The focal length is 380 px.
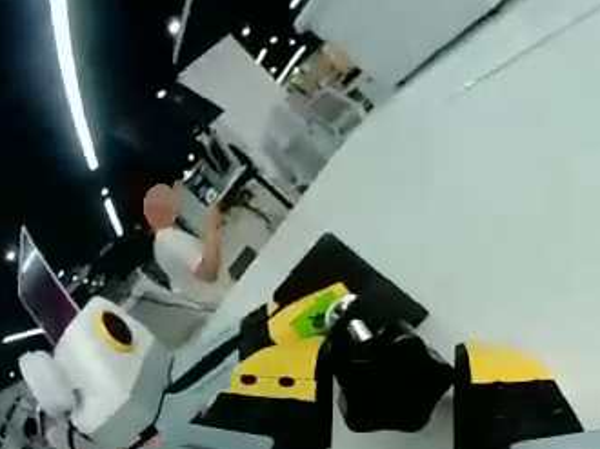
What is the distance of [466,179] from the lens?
231mm

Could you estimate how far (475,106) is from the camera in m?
0.310

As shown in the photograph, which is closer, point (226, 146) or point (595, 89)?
point (595, 89)

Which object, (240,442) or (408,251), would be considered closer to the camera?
(240,442)

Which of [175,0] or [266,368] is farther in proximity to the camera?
[175,0]

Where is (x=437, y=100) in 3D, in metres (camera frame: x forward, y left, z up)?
(0.439, -0.170, 0.154)

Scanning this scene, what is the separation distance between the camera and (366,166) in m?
0.500

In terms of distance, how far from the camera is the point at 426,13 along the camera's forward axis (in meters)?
0.614

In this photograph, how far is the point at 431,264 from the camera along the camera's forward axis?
20.0 centimetres

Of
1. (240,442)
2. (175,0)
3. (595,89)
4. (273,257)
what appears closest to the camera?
(240,442)

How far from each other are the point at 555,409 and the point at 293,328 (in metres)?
0.141

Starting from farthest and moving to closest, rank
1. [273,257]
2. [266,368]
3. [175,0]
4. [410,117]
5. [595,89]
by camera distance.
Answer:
[175,0] > [273,257] > [410,117] > [595,89] > [266,368]

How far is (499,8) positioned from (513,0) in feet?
0.204

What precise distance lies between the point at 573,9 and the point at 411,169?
9.01 inches

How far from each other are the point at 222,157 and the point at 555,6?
5.904 ft

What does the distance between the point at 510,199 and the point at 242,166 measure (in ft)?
5.761

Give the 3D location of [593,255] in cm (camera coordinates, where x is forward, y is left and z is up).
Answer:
(10.5, -10.0, -1.5)

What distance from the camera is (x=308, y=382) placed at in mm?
87

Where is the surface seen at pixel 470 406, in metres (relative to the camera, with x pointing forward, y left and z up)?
(0.069, -0.033, -0.040)

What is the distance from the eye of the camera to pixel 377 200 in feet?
1.176

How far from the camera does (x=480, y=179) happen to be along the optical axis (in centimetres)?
21.5

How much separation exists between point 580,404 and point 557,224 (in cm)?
8.2

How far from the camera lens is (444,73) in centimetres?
51.5
